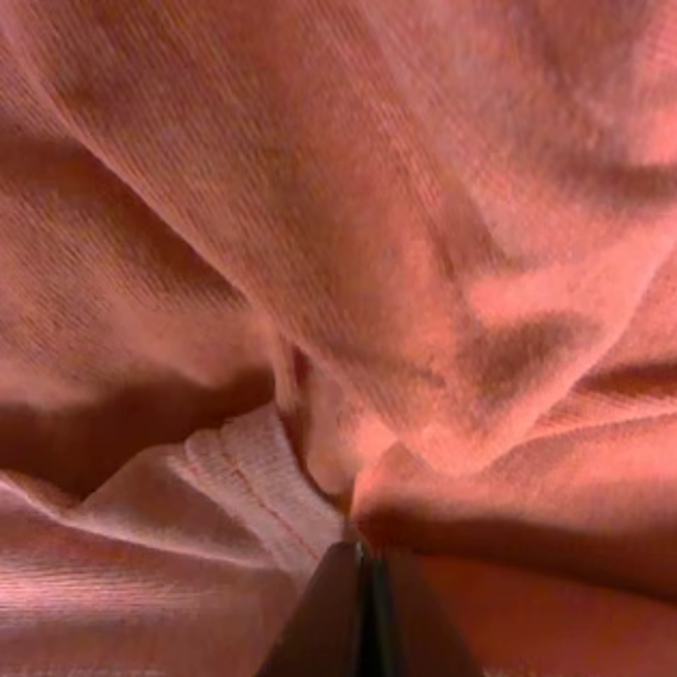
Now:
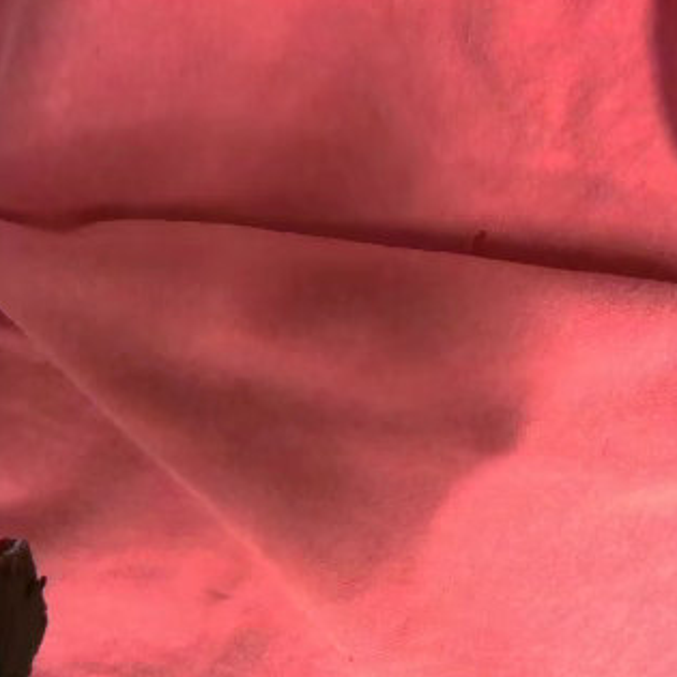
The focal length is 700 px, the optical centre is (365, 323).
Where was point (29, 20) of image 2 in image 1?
out of view
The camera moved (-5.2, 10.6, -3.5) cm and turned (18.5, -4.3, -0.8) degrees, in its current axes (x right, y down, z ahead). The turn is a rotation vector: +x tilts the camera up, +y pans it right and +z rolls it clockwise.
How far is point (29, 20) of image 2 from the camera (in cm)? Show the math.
Match in image 1: out of view, so can't triangulate
Estimated depth ≈ 15.0 cm
